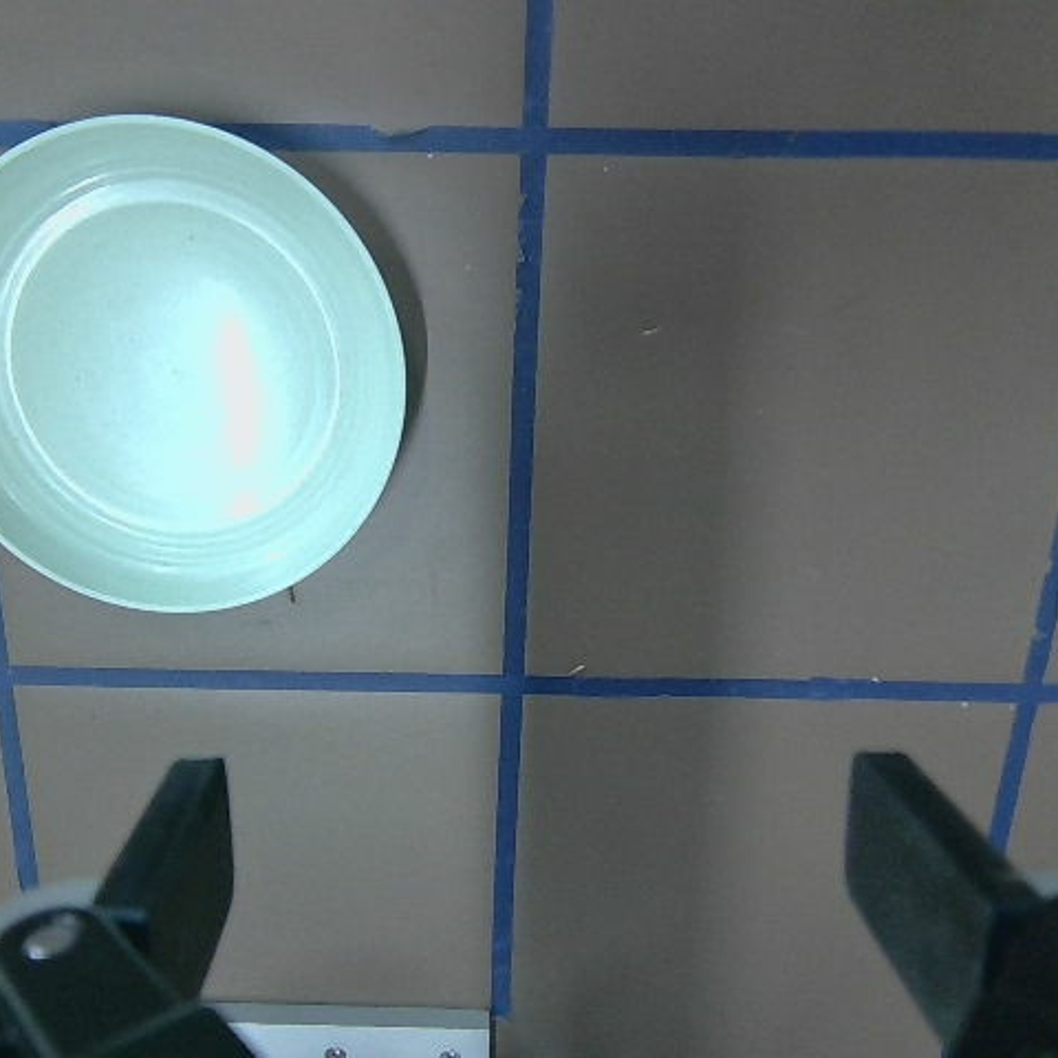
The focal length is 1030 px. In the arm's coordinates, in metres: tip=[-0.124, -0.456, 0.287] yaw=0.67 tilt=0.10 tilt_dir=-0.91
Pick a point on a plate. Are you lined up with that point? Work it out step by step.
Plate: at (159, 369)
Spot straight below the gripper: (505, 411)
Offset right in the image ≈ -0.142 m
Offset up in the image ≈ 0.021 m
Image right, in the arm's axes = (cos(yaw), sin(yaw)) = (cos(0.67), sin(0.67)) = (0.784, 0.621)
Image up, in the arm's axes = (-sin(yaw), cos(yaw)) = (-0.621, 0.784)
Move = offset right · image right + offset up · image up = -0.142 · (0.784, 0.621) + 0.021 · (-0.621, 0.784) = (-0.124, -0.072) m
Goal = tip + move = (-0.124, -0.456) + (-0.124, -0.072) = (-0.248, -0.528) m
Length of the move = √((-0.124)² + (-0.072)²) = 0.143 m
Lined up (within 0.02 m)? 0.143 ≥ 0.02, so no
